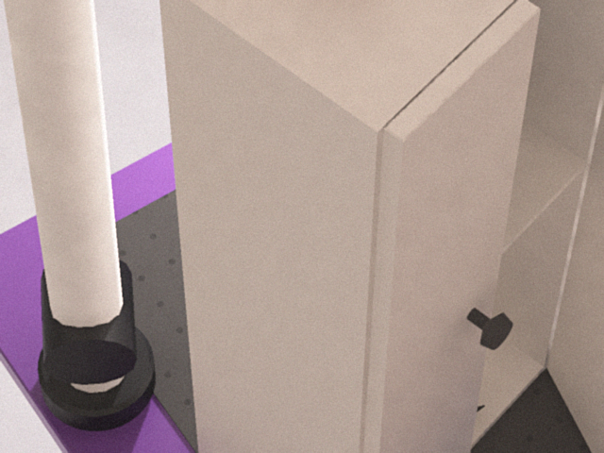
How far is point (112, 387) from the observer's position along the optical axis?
174.3 centimetres

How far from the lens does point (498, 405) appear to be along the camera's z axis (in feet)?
5.79

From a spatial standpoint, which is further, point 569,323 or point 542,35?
point 569,323

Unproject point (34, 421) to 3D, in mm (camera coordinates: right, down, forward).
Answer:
(-340, 248, 2649)

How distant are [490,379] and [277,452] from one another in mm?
251

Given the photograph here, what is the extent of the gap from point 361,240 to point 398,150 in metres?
0.11

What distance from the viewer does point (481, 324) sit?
145.1 centimetres

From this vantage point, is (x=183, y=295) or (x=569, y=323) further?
(x=183, y=295)

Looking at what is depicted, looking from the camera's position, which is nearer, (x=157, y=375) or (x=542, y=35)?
(x=542, y=35)

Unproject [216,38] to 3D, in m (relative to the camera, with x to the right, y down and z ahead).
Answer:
(-0.050, -0.110, 1.217)

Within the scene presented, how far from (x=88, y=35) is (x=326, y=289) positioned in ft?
0.74

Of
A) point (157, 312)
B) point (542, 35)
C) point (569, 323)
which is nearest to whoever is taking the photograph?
point (542, 35)

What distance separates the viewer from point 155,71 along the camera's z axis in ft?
9.67

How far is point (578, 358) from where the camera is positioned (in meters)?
1.70

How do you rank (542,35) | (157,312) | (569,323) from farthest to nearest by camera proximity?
(157,312), (569,323), (542,35)

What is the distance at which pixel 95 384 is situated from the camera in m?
1.73

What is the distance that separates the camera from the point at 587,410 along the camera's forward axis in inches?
67.78

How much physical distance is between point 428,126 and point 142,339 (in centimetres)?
64.6

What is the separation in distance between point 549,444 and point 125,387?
1.181 ft

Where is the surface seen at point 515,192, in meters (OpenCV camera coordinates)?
(0.155, -0.024, 1.510)

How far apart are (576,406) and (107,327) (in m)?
0.40

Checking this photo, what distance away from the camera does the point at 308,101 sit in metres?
1.19

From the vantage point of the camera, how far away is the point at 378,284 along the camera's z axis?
129.9cm
